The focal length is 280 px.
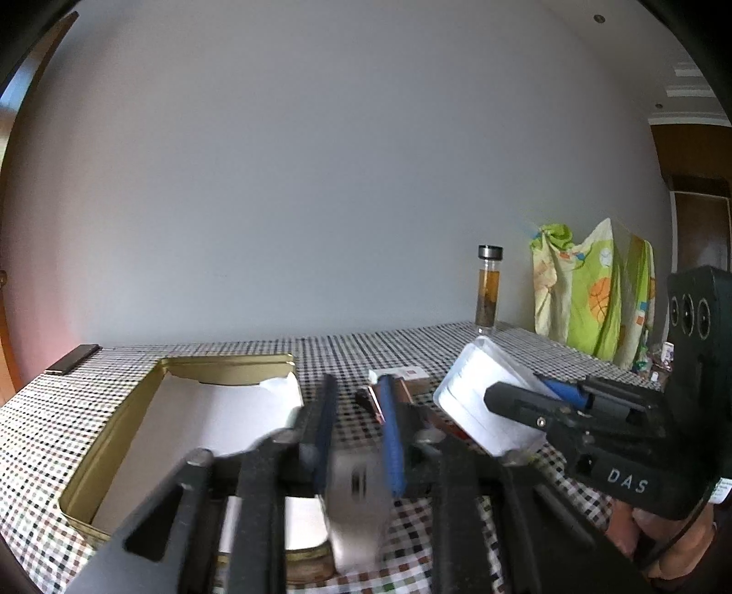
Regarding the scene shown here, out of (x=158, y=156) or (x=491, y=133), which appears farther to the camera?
(x=491, y=133)

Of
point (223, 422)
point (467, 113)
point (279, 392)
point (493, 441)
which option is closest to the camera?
point (493, 441)

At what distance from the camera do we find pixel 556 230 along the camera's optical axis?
28.52 inches

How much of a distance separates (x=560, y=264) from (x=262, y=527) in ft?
3.203

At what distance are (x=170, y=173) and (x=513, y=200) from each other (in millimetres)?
898

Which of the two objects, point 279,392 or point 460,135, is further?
point 460,135

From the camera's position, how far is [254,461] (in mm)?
67

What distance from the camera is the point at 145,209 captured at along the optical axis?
17.41 inches

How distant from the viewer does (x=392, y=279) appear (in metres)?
0.638

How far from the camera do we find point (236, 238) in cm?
52.0

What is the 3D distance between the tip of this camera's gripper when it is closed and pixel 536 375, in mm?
112

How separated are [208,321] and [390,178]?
0.512 meters

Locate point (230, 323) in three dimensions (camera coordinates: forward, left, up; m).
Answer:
(0.553, 0.270, -0.025)

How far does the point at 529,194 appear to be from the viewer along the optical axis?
71.0 cm

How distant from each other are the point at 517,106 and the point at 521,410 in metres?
1.008

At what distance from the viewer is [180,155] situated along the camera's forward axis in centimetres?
43.9

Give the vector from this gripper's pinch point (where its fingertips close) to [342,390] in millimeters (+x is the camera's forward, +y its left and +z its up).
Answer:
(244, 21, -74)

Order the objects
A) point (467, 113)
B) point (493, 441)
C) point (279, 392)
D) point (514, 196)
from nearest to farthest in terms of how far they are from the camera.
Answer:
point (493, 441), point (279, 392), point (467, 113), point (514, 196)

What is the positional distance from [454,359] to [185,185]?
639mm

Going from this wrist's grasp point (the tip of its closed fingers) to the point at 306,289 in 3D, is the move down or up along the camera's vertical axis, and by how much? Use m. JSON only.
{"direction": "up", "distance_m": 0.083}

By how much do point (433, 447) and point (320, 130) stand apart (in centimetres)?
62.7

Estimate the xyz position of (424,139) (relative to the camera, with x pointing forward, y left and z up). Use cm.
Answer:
(58.3, -16.6, 42.7)

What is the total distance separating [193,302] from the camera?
51.9cm

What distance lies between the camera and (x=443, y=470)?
65 mm

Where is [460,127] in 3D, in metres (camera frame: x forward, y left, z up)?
(0.600, -0.278, 0.500)

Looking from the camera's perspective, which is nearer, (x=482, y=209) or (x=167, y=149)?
(x=167, y=149)

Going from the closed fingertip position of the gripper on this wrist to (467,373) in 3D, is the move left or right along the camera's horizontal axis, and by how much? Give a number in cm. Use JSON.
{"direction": "right", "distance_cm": 6.7}
